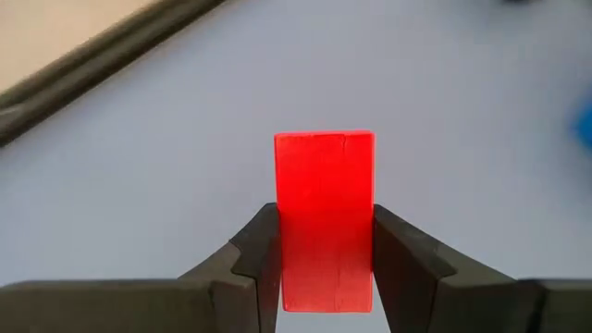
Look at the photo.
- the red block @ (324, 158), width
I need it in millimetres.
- 28 mm
